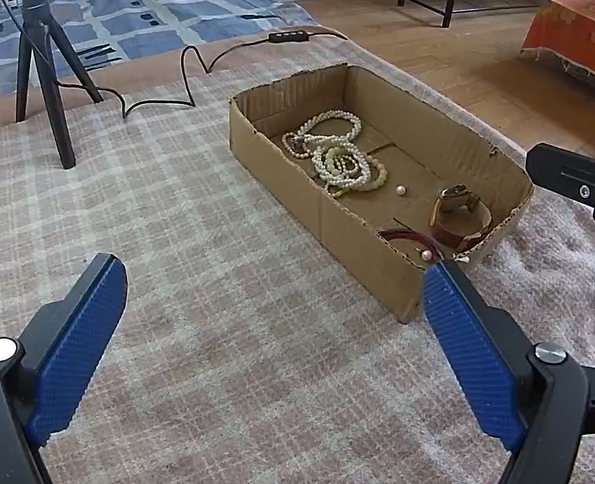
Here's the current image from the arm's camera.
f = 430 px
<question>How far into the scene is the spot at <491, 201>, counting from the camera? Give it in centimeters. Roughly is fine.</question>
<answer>39 centimeters.</answer>
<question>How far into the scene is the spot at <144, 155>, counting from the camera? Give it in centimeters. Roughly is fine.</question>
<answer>43 centimeters.</answer>
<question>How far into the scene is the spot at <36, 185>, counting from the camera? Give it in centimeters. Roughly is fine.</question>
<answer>38 centimeters.</answer>
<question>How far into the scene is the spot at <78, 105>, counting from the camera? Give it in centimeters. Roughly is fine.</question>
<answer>49 centimeters.</answer>
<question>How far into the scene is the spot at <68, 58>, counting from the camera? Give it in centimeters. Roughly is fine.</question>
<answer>42 centimeters.</answer>
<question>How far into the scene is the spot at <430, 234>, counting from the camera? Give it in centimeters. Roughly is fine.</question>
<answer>37 centimeters.</answer>
